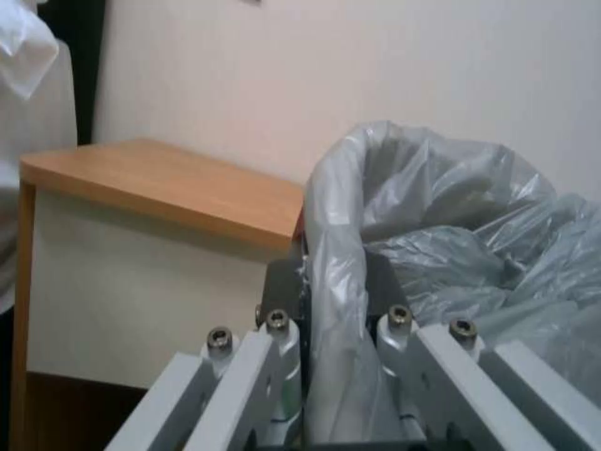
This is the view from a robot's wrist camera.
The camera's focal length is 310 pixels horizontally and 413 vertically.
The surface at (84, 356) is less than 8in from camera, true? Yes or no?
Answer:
No.
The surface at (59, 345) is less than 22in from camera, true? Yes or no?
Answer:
Yes.
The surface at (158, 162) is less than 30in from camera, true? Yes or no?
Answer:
Yes.
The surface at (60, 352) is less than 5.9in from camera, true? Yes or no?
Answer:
No.
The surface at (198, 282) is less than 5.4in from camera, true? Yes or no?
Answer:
No.
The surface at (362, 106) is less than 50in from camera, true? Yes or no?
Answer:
Yes.
